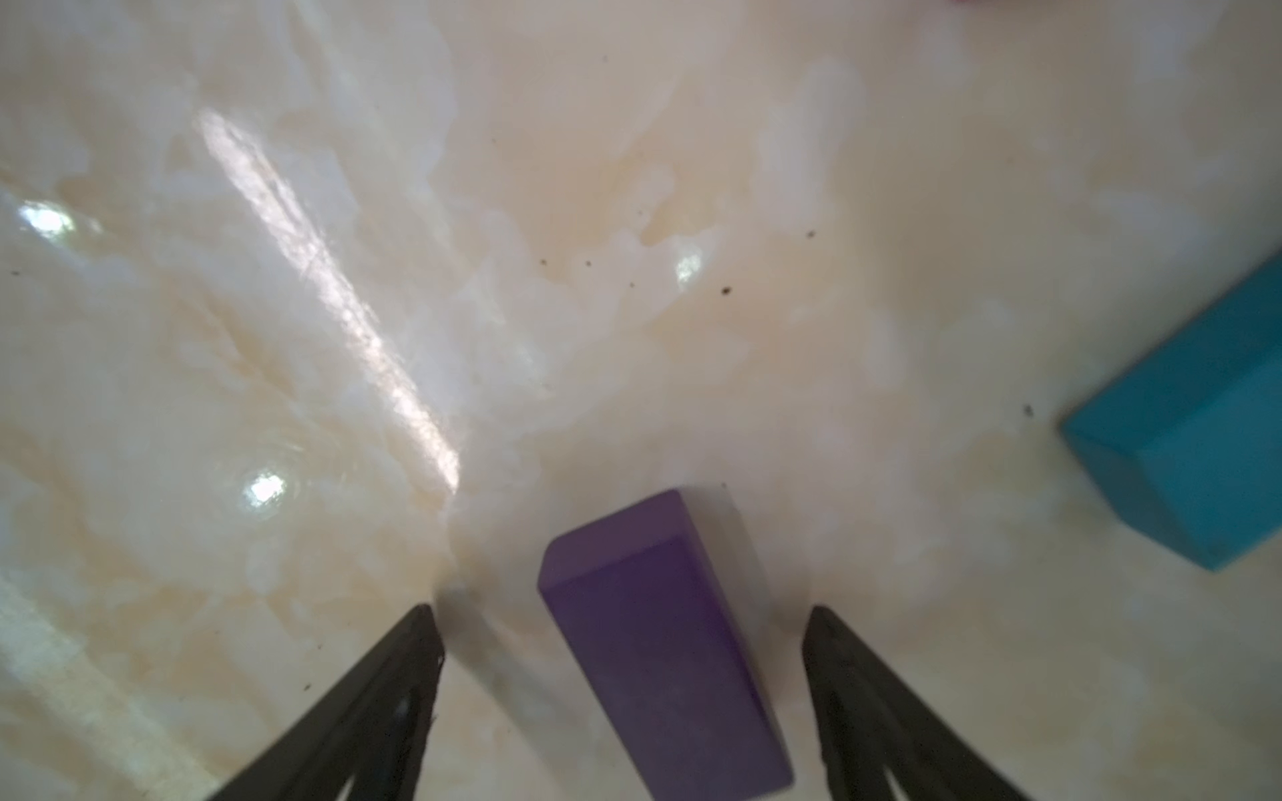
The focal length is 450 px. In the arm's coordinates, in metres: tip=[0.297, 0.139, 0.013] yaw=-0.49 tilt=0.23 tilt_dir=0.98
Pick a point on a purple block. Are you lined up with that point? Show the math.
Purple block: at (629, 591)
Spot straight below the gripper: (630, 643)
Offset right in the image ≈ 0.000 m
Offset up in the image ≈ 0.018 m
Image right, in the arm's axes = (cos(yaw), sin(yaw)) = (cos(-0.49), sin(-0.49)) = (0.882, -0.471)
Image up, in the arm's axes = (-sin(yaw), cos(yaw)) = (0.471, 0.882)
Move = offset right * image right + offset up * image up = 0.000 * (0.882, -0.471) + 0.018 * (0.471, 0.882) = (0.008, 0.016) m
New position = tip + move = (0.297, 0.139) + (0.008, 0.016) = (0.305, 0.155) m
Length of the move = sqrt(0.008^2 + 0.016^2) = 0.018 m
Lined up (within 0.02 m)? 0.018 < 0.02, so yes
